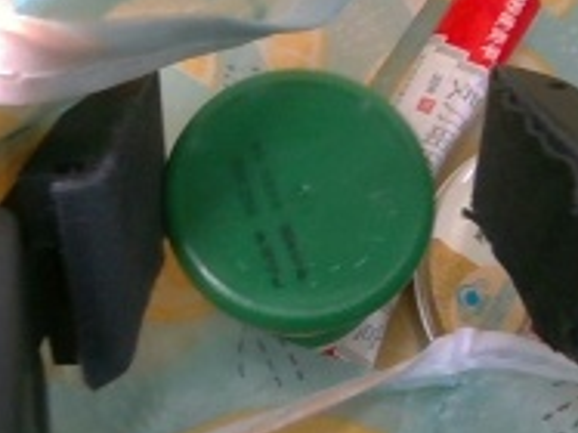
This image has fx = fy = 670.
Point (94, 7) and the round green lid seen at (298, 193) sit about 37mm from each other.
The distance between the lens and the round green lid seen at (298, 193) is 94mm.
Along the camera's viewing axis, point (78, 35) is 75mm out.
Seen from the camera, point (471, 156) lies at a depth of 157mm.
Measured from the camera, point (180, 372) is 146mm away.
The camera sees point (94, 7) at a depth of 74mm.
